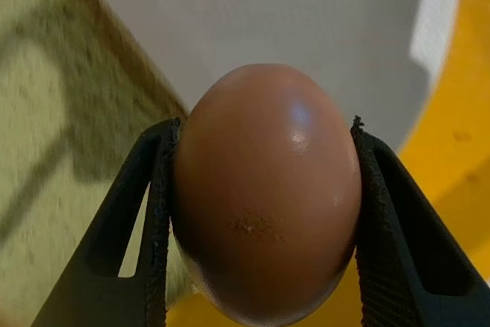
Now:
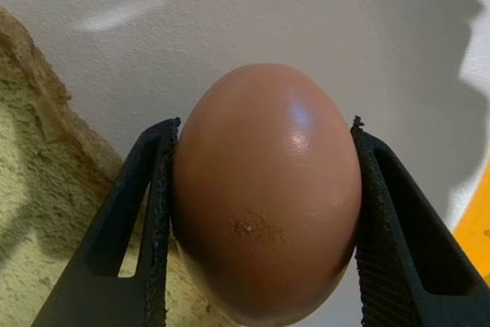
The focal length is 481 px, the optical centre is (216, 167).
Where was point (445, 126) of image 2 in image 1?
[407, 11]
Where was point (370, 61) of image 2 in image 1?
out of view
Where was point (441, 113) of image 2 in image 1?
out of view
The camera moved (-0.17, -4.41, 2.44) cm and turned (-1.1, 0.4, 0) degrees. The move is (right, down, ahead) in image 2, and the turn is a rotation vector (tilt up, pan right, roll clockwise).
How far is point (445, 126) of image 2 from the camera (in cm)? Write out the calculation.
In image 1: (407, 11)
Lens distortion: small
Without the rotation = (407, 11) rotated by (1.1, -0.4, 0) degrees = (404, 1)
Disparity in y = 1 - 126 = -125 px
Pixels from centre = 1 - 167 = -166 px
Depth = (focal length * move down - pixels from centre * move ahead) / disparity = (481 * (-4.41) - (-166) * 2.44) / (-125) = (-2121.21 - (-405.04)) / (-125) = -1716.17 / (-125) = 13.7 cm
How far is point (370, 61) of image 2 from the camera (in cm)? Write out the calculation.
In image 1: out of view, so can't triangulate
Estimated depth: about 12.4 cm
